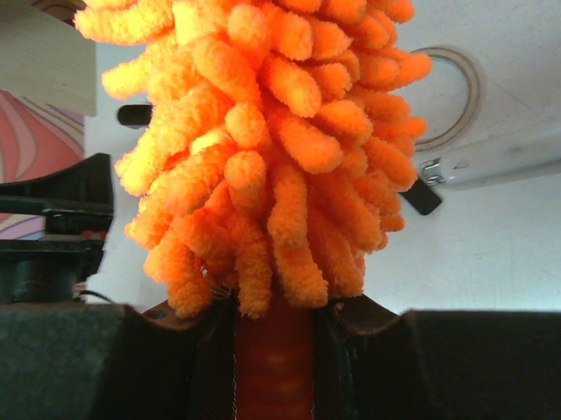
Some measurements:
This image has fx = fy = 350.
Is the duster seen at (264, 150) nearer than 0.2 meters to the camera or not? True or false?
true

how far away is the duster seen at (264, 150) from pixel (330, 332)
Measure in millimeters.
It comes to 45 millimeters.

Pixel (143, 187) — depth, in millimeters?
The depth is 91 millimeters.

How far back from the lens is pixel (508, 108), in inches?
I'd say 10.7 inches.

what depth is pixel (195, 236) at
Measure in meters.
About 0.083 meters from the camera.

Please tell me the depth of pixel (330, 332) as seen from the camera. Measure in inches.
Approximately 2.4 inches.

